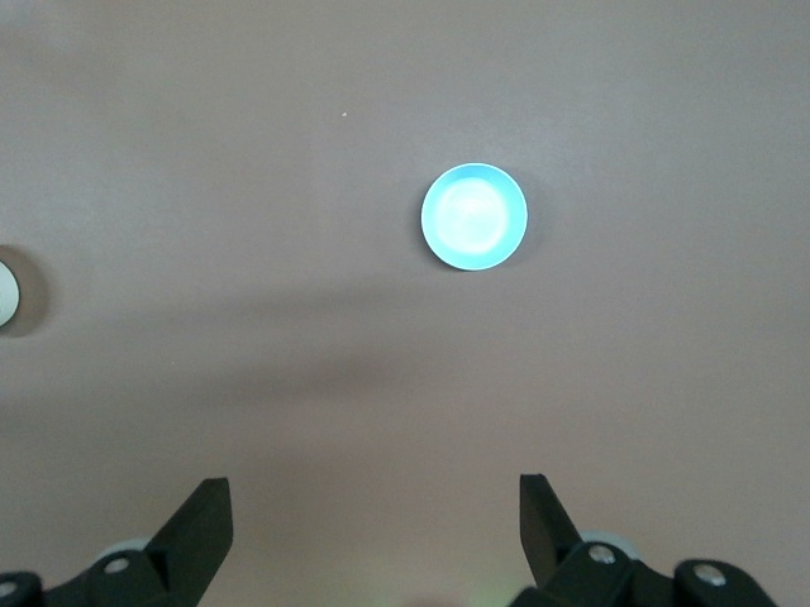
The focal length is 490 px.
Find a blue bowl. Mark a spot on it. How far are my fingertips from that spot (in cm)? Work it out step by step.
Where the fingertips would meet: pixel (375, 483), depth ~ 16.4 cm
Blue bowl: pixel (475, 216), depth ~ 59.2 cm
Forward = object depth - fingertip depth = 59.2 - 16.4 = 42.8 cm
Right of the fingertips ~ 9.2 cm
Down from the fingertips ~ -16.7 cm
Distance = sqrt(forward**2 + right**2 + down**2) = sqrt(42.8**2 + 9.2**2 + (-16.7)**2) = 46.9 cm
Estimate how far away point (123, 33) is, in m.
0.569
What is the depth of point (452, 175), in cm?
56.9
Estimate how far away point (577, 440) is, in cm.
63.9
